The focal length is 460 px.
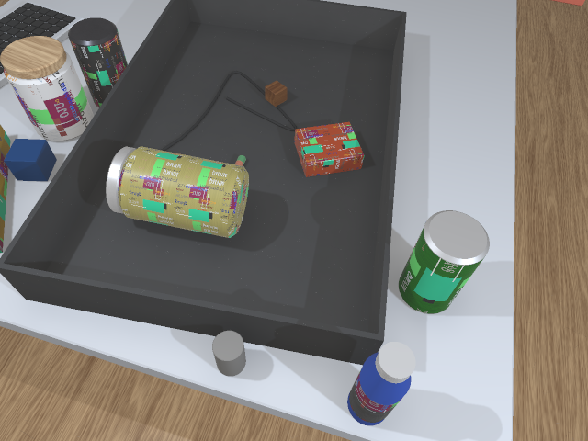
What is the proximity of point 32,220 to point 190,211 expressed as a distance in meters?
0.173

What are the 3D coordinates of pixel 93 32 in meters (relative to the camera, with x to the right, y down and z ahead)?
(-0.279, -0.261, 0.635)

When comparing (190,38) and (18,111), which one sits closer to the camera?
(18,111)

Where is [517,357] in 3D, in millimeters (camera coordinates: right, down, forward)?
(625, 384, 1277)

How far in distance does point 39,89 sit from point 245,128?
28.1 cm

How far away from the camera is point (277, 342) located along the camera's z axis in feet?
1.615

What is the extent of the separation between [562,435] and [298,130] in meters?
1.078

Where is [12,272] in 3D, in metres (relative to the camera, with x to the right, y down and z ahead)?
(-0.290, 0.053, 0.471)

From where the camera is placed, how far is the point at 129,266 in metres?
0.556

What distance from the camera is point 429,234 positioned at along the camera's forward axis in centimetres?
45.7

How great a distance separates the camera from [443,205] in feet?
2.091

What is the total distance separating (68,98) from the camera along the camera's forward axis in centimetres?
63.1

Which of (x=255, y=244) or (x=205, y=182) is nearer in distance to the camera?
(x=205, y=182)

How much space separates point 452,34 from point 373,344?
69.2 centimetres

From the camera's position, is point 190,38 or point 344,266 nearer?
point 344,266

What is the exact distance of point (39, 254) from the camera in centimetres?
53.0

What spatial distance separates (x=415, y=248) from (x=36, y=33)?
0.755 m

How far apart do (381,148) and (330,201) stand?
5.29 inches

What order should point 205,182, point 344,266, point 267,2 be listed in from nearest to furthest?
point 205,182 → point 344,266 → point 267,2

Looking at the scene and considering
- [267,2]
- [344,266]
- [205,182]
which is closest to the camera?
[205,182]

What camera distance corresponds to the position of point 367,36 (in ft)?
2.726

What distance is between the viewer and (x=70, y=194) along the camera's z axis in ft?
1.872

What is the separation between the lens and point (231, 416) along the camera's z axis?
45.50 inches
